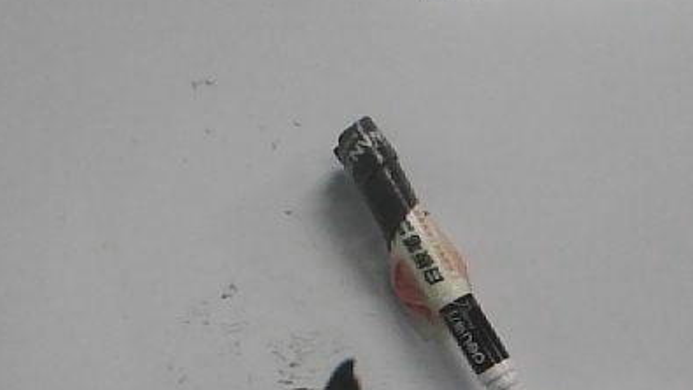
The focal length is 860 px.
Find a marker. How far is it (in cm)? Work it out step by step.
Location: (427, 264)
Endpoints: (409, 304), (466, 269)
Size in the image = √((466 − 409)² + (304 − 269)²) = 67 px
True size ≈ 2.6 cm
Depth = focal length × true size / size in the image = 860 × 2.6 / 67 = 33.4 cm
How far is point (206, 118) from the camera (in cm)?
36.6
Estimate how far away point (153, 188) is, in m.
0.360
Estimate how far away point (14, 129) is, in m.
0.367
